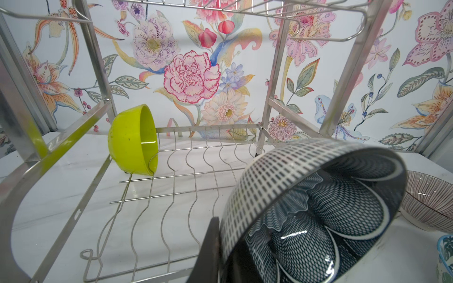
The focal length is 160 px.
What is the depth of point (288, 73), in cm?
44.3
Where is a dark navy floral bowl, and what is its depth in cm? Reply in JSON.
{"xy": [313, 202], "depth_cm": 13.0}
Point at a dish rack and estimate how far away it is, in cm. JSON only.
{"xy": [40, 154], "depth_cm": 13.8}
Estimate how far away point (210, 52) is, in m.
0.415
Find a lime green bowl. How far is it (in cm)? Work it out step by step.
Pixel: (132, 138)
Opposite edges: (129, 109), (135, 173)
Span in pixels = sqrt((135 - 129)**2 + (173 - 109)**2) = 64 px
Actual span ~ 9.0 cm
Depth = focal length * actual span / span in pixels = 160 * 9.0 / 64 = 22.5 cm
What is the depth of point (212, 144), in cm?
45.7
